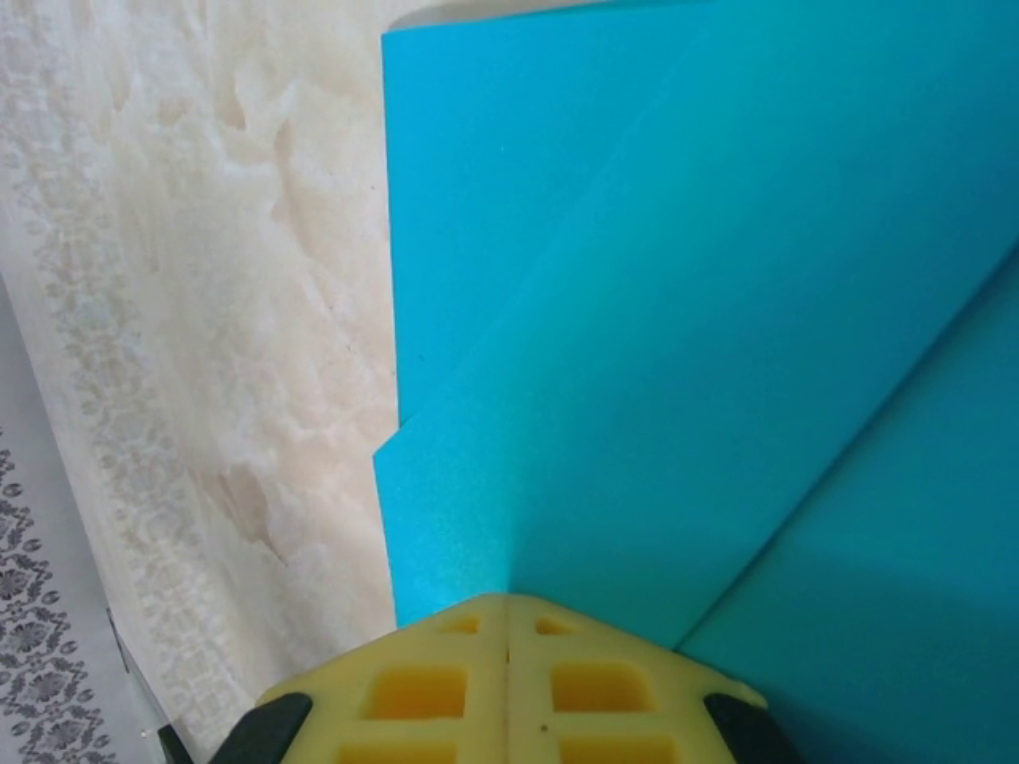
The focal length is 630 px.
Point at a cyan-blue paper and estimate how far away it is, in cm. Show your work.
Position in the image: (680, 446)
Opposite edges: (697, 38), (697, 656)
Size in the image = 656 − 38 = 618 px
Actual size ≈ 6.2 cm
Depth = focal length × actual size / size in the image = 630 × 6.2 / 618 = 6.3 cm
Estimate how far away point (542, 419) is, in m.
0.08
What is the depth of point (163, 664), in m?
0.41
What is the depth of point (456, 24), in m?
0.07
